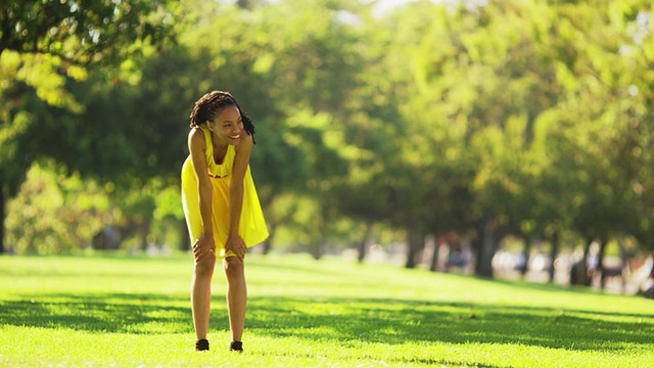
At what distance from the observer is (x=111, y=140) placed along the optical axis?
53334 mm

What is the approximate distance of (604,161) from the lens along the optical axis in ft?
194

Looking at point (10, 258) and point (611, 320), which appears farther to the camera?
point (10, 258)

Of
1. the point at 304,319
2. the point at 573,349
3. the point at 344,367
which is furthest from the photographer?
the point at 304,319

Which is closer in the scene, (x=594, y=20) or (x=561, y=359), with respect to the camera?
(x=561, y=359)

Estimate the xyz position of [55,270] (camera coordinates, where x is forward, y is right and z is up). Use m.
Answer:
(41.63, -6.83, -2.17)

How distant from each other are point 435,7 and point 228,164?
31972 mm

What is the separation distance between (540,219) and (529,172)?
240cm

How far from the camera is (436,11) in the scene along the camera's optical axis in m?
43.7

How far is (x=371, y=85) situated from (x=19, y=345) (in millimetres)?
59246

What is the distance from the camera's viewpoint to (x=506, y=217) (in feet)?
260

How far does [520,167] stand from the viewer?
71897 mm

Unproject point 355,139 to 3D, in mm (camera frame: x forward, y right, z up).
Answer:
(73923, 1257, 1988)

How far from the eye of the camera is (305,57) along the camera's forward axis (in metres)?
67.5

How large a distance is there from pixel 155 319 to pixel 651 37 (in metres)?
20.6

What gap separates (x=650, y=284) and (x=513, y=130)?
89.6 ft

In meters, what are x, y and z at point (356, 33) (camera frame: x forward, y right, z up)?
(70.58, 1.24, 6.44)

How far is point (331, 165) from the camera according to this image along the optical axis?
6874 cm

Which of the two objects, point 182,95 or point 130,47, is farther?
point 182,95

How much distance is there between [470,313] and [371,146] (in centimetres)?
5216

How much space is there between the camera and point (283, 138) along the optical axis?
2424 inches

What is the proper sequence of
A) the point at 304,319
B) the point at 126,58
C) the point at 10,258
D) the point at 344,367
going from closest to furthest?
1. the point at 344,367
2. the point at 304,319
3. the point at 126,58
4. the point at 10,258

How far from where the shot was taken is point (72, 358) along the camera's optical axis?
37.5ft
